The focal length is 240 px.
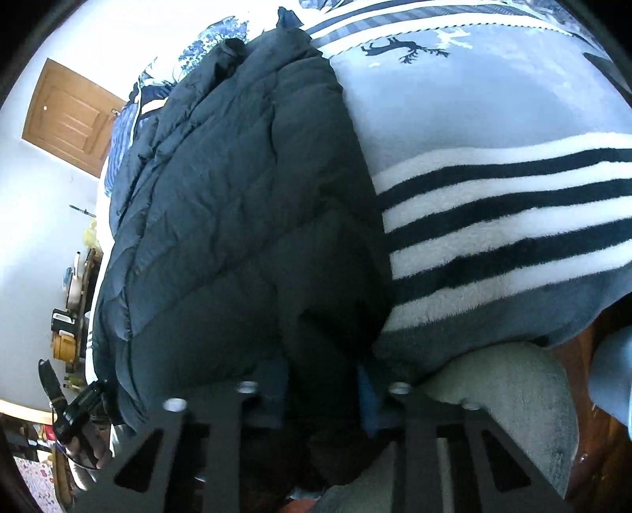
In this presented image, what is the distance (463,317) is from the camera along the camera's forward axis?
8.5 cm

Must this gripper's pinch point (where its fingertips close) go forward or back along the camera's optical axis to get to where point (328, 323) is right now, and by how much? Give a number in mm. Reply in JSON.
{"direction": "back", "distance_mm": 32}

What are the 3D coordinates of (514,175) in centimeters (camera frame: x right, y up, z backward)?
(10.0, 5.2, -8.6)

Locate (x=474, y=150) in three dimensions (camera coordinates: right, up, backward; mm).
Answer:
(85, 70, -100)

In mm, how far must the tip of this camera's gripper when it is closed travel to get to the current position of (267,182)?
107

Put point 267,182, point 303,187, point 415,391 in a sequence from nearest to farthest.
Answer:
1. point 415,391
2. point 303,187
3. point 267,182

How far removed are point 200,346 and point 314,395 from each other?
0.082 metres

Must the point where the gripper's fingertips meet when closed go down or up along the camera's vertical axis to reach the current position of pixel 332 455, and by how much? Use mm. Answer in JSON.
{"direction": "down", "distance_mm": 43}

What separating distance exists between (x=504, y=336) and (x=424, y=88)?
17.1cm

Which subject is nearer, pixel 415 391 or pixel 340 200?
pixel 415 391

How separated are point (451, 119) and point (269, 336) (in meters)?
0.170

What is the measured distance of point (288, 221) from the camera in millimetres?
123

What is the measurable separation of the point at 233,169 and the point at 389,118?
12.4cm

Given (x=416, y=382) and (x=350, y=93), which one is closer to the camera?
(x=416, y=382)

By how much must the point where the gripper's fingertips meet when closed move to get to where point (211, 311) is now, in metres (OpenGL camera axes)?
(-0.067, 0.016, -0.005)

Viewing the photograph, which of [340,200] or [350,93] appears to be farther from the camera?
[350,93]

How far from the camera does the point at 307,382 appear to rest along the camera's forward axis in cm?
9.3

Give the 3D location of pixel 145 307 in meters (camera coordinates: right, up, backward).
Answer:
(-0.151, -0.026, -0.168)

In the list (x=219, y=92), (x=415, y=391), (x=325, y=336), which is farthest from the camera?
(x=219, y=92)

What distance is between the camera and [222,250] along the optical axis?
148mm

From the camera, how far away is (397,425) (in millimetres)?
62

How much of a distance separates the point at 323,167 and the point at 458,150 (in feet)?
0.253

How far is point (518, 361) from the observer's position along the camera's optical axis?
72mm

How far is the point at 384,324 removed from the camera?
4.02 inches

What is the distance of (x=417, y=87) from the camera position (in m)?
0.129

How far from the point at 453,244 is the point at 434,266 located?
0.014 metres

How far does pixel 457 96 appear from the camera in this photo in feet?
0.366
